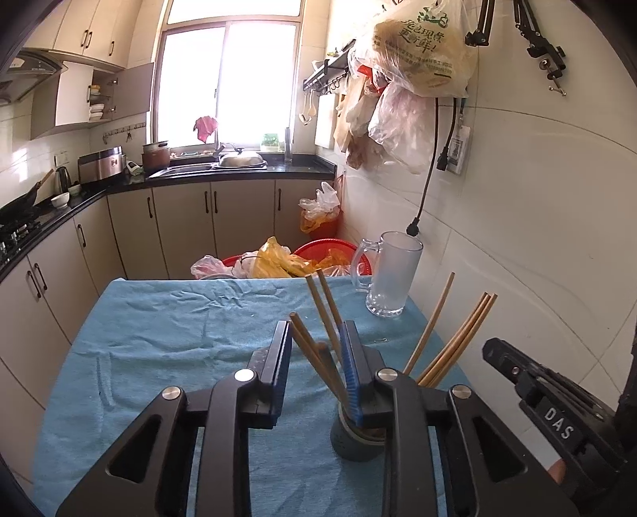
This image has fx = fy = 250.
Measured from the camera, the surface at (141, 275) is 54.2 inches away.
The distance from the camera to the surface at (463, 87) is 13.3 inches.
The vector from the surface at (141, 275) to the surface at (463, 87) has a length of 74.2 inches.
